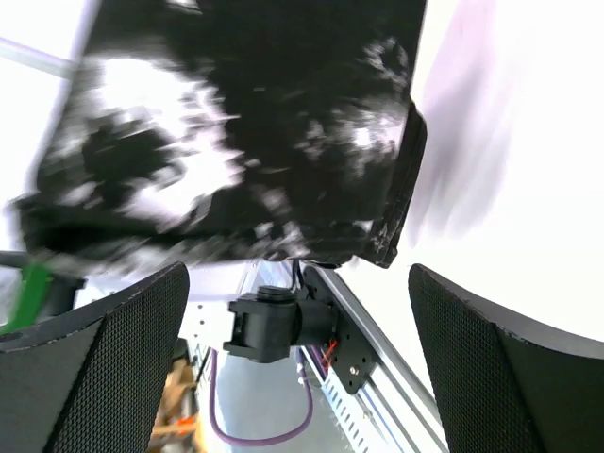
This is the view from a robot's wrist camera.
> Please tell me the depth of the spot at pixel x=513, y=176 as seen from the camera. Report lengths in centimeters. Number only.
33.6
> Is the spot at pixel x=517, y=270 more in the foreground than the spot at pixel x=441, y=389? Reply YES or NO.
NO.
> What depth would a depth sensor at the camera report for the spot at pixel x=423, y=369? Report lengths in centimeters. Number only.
38.7
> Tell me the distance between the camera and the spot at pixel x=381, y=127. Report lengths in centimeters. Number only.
27.3
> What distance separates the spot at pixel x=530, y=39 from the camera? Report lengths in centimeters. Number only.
34.1
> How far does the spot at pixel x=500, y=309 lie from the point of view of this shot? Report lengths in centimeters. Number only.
9.9
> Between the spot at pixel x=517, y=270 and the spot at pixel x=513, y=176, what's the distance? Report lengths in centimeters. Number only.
8.5
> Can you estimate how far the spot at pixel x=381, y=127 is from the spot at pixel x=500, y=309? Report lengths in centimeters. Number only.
19.8
